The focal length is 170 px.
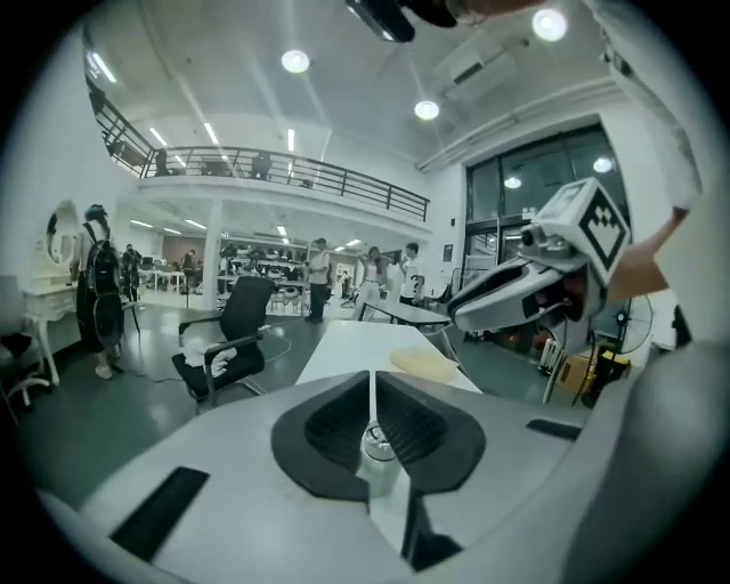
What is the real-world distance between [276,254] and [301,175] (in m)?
1.92

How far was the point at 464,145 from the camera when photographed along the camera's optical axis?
10.130ft

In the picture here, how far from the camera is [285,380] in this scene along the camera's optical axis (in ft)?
5.07

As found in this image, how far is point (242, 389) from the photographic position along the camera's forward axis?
1208 millimetres

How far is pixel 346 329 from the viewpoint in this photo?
1076 millimetres

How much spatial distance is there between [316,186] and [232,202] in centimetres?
187.5

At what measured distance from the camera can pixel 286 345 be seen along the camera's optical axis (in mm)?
2316

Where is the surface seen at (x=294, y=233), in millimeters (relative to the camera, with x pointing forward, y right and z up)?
(3883, -1806, 1382)

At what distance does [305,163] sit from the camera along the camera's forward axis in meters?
3.31

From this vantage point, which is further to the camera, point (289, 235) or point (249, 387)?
point (289, 235)

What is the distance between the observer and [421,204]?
4.64 meters

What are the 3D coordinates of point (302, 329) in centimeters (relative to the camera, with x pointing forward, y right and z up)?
(308.1, -124.9, -74.1)

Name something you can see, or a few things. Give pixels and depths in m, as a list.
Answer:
- cup (375, 444): 0.212 m

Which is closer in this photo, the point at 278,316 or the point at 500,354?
the point at 500,354

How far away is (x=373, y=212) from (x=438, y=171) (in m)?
2.56

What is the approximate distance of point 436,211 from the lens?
4461 mm

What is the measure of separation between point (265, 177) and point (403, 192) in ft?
11.44

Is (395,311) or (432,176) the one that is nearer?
(395,311)
